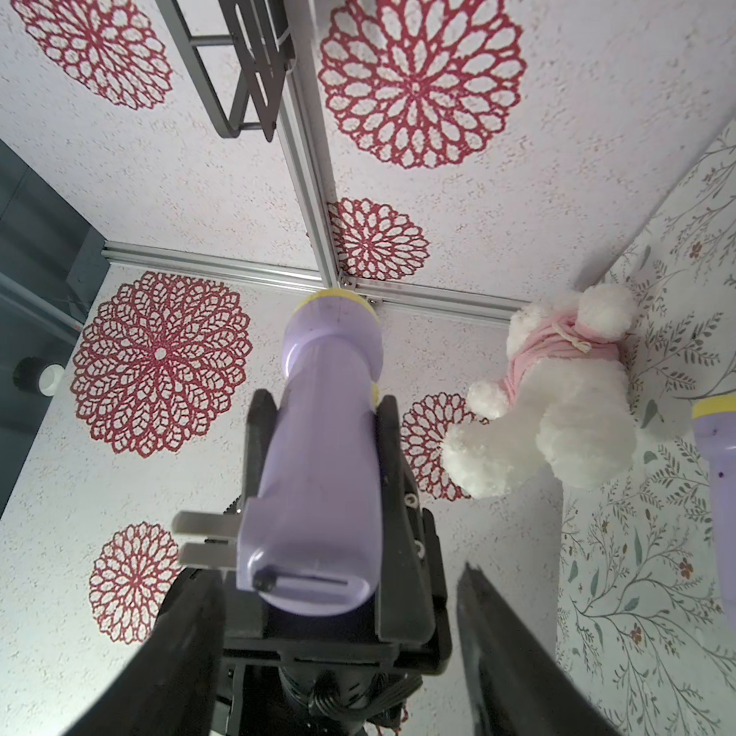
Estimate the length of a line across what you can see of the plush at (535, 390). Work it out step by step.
True span ≈ 18.8 cm
Endpoints: (468, 390), (625, 390)
Span in pixels = 625 − 468 = 157 px
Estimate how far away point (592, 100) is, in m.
0.40
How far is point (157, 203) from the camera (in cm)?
72.2
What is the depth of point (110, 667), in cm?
65.5
